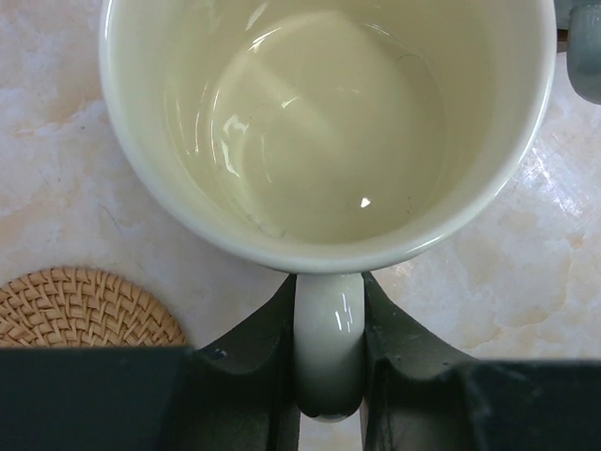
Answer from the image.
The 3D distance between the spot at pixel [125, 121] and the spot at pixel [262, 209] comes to 0.058m.
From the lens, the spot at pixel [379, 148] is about 0.135m away.
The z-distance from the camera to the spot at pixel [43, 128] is 0.177m.
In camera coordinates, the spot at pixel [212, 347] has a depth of 0.081m.
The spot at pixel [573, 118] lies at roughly 0.171m from the camera.
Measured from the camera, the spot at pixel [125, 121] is 0.089m away.
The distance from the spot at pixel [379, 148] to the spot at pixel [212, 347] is 0.086m.
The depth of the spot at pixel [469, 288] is 0.175m.
